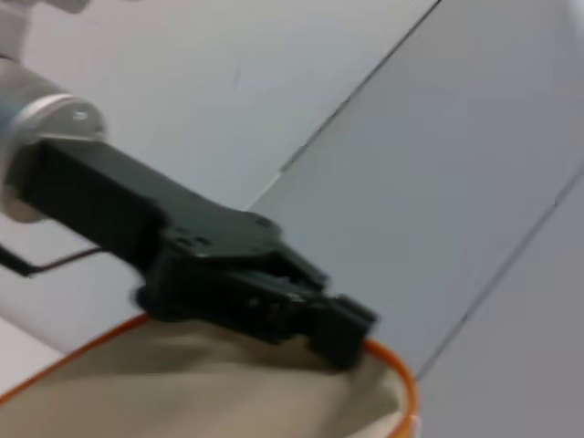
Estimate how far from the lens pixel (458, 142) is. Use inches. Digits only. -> 28.5
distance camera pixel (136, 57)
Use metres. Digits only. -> 0.685
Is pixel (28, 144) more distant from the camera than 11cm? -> Yes
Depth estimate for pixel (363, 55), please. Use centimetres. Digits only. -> 86.7
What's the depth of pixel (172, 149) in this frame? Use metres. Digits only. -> 0.756
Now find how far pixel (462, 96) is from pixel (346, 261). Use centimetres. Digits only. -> 28.2
